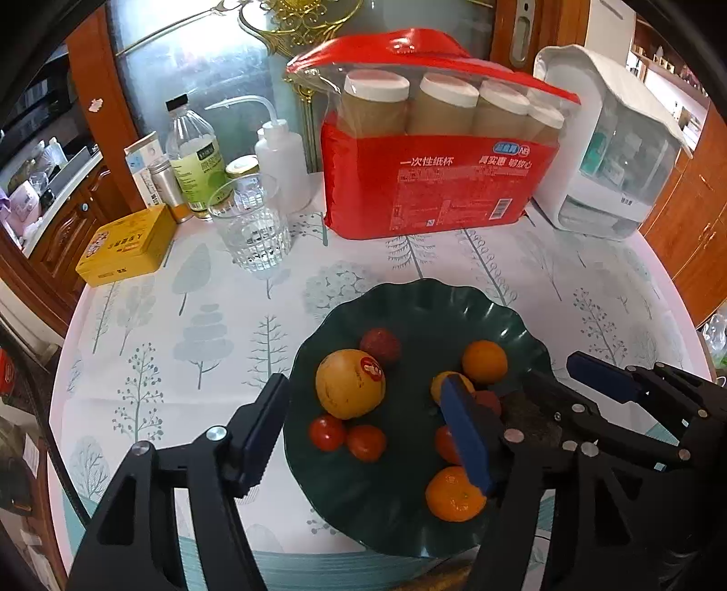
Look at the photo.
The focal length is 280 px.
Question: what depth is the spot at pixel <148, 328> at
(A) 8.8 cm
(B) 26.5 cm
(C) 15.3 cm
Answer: B

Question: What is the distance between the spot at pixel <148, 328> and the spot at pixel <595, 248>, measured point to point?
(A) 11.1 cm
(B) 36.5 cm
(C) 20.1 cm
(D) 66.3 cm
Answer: D

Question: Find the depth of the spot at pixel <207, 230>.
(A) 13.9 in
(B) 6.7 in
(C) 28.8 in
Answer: A

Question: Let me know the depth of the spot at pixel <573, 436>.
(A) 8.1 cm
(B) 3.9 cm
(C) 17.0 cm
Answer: A

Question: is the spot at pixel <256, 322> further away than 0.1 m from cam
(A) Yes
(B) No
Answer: A

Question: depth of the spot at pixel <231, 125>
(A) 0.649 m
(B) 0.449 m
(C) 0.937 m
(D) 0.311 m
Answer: D

